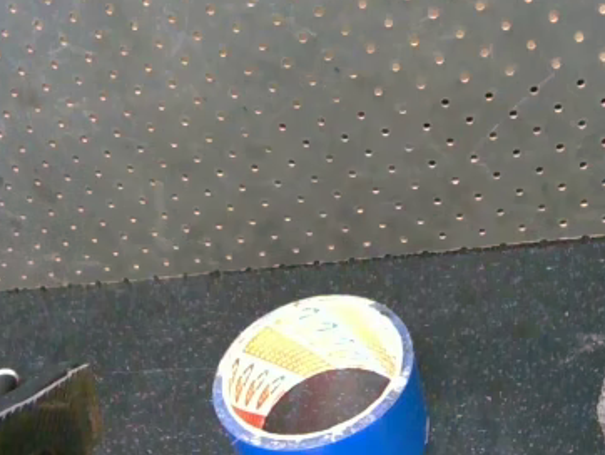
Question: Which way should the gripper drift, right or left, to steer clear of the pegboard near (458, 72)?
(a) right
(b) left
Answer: (b) left

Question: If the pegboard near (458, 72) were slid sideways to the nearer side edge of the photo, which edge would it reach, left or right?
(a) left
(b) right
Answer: (b) right

